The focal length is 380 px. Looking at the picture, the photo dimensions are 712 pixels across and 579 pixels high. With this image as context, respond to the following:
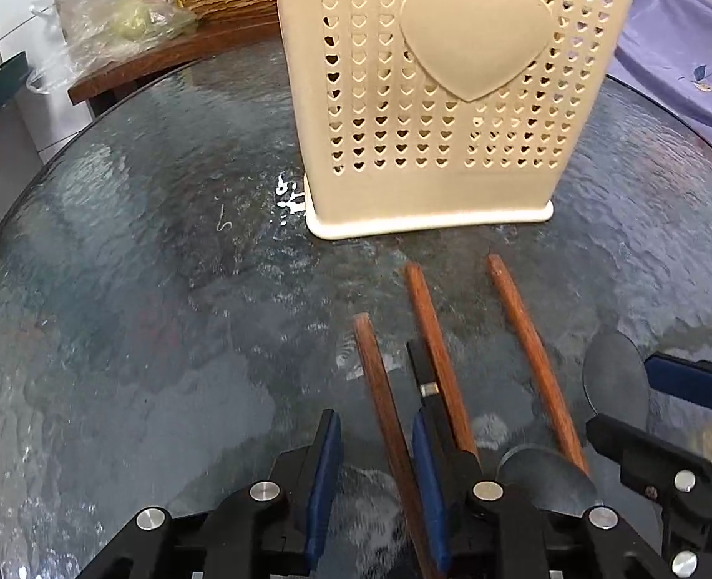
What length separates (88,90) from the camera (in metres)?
0.501

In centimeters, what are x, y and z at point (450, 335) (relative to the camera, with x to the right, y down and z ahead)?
(3.8, 1.8, 15.1)

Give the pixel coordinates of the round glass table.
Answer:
[130, 306]

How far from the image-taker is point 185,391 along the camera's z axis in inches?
5.49

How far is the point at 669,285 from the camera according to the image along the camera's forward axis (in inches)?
6.45

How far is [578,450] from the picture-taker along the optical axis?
11.1 cm

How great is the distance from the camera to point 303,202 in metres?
0.204

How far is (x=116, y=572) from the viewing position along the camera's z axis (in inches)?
1.86

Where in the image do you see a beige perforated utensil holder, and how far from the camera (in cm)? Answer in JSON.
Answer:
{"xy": [442, 82], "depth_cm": 12.4}

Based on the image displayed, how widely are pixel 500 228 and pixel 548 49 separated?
0.098 m

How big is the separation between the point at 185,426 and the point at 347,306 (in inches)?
3.28

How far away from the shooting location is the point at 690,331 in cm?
14.5

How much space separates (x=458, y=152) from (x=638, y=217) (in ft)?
0.487

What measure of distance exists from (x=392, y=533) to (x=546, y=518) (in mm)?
59

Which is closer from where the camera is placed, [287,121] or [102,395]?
[102,395]

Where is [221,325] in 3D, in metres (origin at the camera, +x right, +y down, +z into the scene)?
(-0.058, 0.015, 0.158)

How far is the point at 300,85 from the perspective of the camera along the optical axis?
12.2cm

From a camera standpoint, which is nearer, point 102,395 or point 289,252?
point 102,395

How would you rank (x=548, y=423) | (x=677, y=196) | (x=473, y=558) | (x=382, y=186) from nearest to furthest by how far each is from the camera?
(x=473, y=558)
(x=548, y=423)
(x=382, y=186)
(x=677, y=196)
